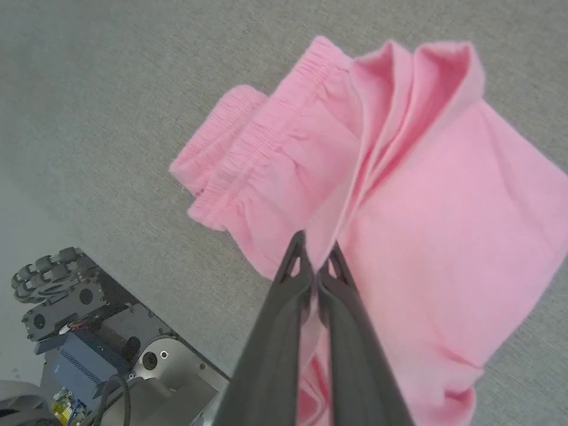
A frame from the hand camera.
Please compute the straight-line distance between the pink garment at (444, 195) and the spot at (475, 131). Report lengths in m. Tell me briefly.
From the pink garment at (444, 195) to the spot at (475, 131) it is 0.037 m.
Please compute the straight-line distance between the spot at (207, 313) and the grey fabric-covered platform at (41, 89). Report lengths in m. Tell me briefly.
From the spot at (207, 313) to the grey fabric-covered platform at (41, 89) it is 0.225 m.
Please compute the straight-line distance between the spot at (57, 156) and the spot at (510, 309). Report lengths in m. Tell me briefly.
From the spot at (57, 156) to the spot at (510, 309) it is 0.327 m.
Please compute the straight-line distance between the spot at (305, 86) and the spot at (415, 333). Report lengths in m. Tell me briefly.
From the spot at (305, 86) to the spot at (415, 333) it is 0.139 m.
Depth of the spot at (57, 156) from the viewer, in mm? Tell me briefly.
Along the camera's viewing axis, the spot at (57, 156) is 237 mm out.
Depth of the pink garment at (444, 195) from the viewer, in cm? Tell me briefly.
Looking through the camera, the pink garment at (444, 195) is about 13.9 cm away.
